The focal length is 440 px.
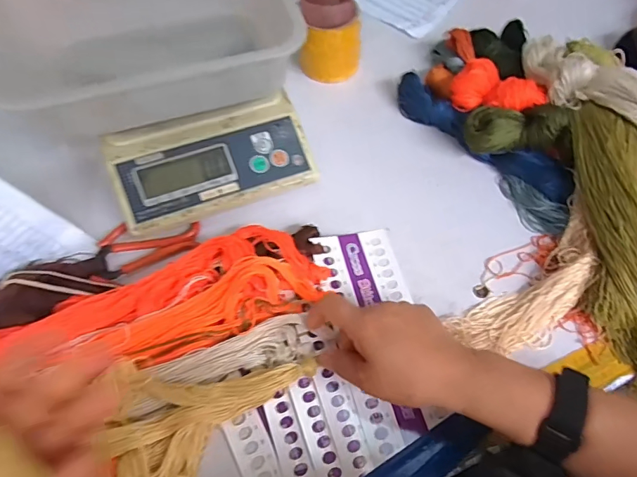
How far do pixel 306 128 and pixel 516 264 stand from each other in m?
0.312

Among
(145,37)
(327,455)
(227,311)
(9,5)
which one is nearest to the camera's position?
(327,455)

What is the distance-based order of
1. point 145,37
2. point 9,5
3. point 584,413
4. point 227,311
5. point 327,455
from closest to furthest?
1. point 584,413
2. point 327,455
3. point 227,311
4. point 9,5
5. point 145,37

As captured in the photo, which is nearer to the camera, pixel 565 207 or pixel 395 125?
pixel 565 207

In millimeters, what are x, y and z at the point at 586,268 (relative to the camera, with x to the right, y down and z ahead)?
(275, 30, 417)

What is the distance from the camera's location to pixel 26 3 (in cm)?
46.9

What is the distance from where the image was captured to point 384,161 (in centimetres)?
55.4

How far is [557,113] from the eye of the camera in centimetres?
46.3

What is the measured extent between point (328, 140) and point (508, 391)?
1.263 feet

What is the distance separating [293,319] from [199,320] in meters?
0.085

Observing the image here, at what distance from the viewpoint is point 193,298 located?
1.379ft

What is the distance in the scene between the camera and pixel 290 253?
448mm

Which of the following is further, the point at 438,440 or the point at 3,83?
the point at 3,83

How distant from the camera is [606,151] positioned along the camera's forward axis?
431mm

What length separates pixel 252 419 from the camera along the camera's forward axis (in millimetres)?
389

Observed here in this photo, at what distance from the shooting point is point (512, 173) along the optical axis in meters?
0.503

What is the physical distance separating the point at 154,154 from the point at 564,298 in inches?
17.58

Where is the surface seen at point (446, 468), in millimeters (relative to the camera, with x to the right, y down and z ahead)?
(110, 199, 359)

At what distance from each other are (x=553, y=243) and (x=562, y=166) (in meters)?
0.091

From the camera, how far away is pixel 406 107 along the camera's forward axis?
1.855 feet

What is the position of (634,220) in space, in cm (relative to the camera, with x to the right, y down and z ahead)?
(31.4, -1.8, 40.0)

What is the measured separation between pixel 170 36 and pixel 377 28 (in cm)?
29.9

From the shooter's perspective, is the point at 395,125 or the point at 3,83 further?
the point at 395,125
